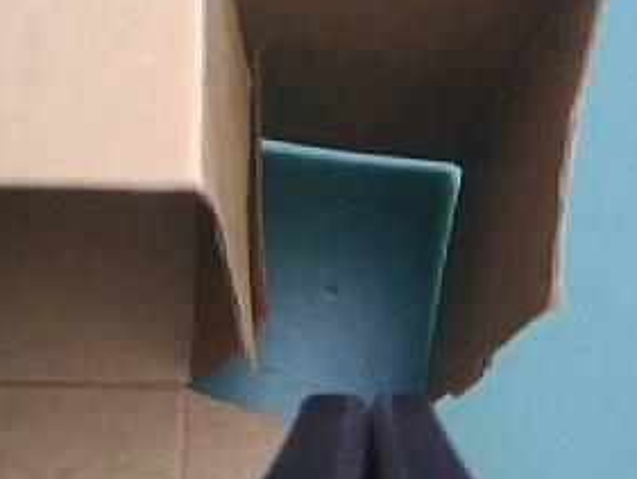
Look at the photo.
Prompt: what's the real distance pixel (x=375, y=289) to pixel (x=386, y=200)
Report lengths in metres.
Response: Around 0.036 metres

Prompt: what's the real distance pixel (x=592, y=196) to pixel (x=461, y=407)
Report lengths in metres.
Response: Around 0.105 metres

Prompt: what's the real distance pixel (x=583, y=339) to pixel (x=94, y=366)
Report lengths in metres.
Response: Around 0.185 metres

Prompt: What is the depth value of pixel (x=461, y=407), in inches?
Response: Around 16.6 inches

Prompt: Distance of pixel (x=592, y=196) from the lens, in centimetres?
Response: Around 45.6 centimetres

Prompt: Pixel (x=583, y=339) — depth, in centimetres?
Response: Around 43.5 centimetres

